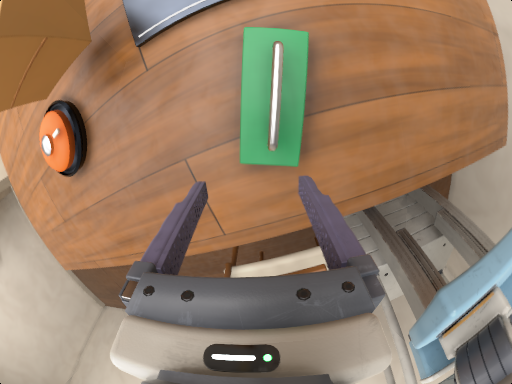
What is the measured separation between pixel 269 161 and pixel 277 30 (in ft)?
0.50

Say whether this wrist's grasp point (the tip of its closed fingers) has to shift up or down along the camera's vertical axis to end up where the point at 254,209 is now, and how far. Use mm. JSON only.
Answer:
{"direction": "down", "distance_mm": 31}

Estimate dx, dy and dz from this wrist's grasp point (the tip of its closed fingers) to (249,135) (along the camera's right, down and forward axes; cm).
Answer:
(-0.4, -5.8, 4.0)

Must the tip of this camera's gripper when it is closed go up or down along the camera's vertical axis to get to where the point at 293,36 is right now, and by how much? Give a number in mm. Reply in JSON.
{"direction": "up", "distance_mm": 159}

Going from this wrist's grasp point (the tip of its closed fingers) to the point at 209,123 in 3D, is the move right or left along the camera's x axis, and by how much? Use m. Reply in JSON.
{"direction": "left", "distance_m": 0.056}

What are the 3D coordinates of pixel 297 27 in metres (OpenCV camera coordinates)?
(0.050, -0.199, 0.169)

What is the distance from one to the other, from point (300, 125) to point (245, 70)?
3.35 inches

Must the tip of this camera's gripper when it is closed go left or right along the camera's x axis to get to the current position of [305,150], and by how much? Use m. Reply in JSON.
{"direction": "right", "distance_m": 0.068}

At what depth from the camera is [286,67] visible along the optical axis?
171mm

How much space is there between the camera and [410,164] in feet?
0.80

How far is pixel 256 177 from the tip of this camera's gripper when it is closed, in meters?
0.10

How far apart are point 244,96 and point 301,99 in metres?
0.06

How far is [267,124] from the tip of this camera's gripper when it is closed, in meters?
0.08

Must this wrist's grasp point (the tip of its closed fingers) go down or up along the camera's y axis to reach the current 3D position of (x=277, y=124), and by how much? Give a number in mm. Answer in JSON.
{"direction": "up", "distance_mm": 57}

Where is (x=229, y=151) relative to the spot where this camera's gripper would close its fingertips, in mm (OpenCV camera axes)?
(-32, -49, 79)

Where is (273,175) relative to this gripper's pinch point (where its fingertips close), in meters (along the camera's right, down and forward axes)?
(0.027, -0.018, 0.093)

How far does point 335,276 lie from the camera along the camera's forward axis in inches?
2.24

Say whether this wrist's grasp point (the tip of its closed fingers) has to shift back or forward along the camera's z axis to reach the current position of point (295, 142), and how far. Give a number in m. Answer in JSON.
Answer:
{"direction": "forward", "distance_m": 0.042}

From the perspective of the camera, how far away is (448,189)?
1046 millimetres

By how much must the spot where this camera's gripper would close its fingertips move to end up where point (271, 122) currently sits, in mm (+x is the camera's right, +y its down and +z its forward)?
(17, -59, -2)
